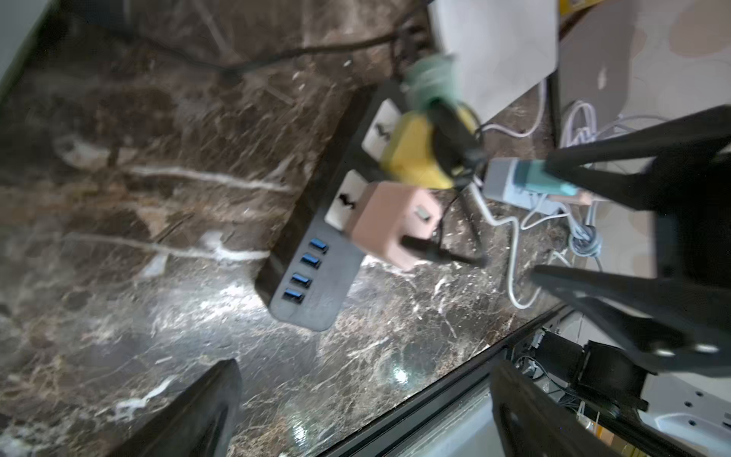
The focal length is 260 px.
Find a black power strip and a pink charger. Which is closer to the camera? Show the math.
Black power strip: at (308, 273), depth ≈ 15.3 cm
Pink charger: at (397, 210), depth ≈ 13.1 cm
Compare the depths: 13.1 < 15.3
Closer: pink charger
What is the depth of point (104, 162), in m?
0.117
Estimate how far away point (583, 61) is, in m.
0.365
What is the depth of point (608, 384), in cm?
35.0
